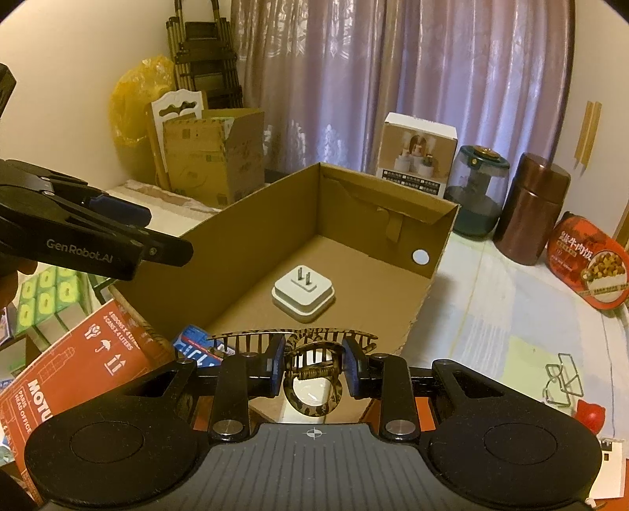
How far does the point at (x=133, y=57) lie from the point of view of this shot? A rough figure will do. Approx. 102 centimetres
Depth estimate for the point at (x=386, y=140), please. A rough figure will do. Approx. 47 centimetres
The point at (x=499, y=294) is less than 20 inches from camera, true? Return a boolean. True
